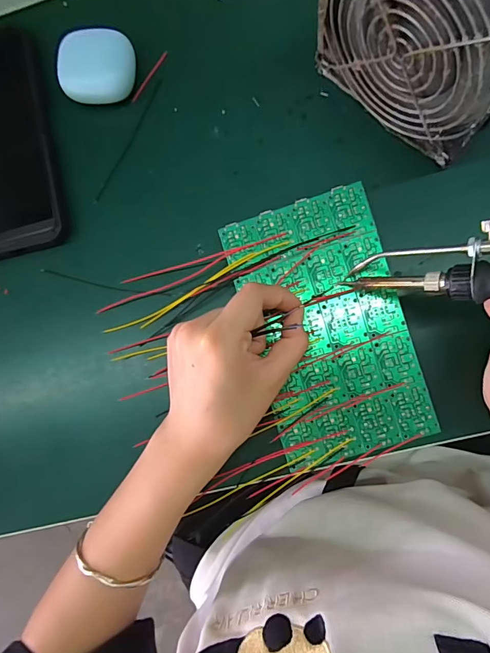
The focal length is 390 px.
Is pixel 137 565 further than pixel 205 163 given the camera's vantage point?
No

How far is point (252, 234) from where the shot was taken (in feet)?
0.908

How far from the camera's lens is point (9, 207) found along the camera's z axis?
1.057 feet

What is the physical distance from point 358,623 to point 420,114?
0.283 m

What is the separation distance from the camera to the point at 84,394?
29.9cm

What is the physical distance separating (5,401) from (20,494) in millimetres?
76

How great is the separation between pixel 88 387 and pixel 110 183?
15.4 cm

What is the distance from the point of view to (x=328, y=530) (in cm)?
29.3

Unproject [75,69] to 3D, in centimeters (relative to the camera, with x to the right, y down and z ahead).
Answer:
(-12.0, -18.3, 29.7)

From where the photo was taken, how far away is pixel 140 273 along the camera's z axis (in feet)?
0.988

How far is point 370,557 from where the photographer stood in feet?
0.784

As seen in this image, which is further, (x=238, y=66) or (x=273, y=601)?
(x=238, y=66)

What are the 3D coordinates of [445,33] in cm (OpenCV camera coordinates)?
(9.7, -14.1, 19.4)

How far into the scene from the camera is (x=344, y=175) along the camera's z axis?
291 mm

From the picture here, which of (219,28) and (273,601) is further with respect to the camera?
(219,28)

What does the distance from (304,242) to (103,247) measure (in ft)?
0.499

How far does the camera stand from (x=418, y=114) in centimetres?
24.8

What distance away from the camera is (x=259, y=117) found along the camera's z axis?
0.972 ft

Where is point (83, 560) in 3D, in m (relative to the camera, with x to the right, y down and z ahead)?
(-0.105, 0.153, 0.251)

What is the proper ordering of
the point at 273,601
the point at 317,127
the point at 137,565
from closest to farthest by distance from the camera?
1. the point at 273,601
2. the point at 137,565
3. the point at 317,127

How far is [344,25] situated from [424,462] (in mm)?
392

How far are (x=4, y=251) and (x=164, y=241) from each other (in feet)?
0.406

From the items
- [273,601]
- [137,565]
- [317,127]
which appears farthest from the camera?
[317,127]
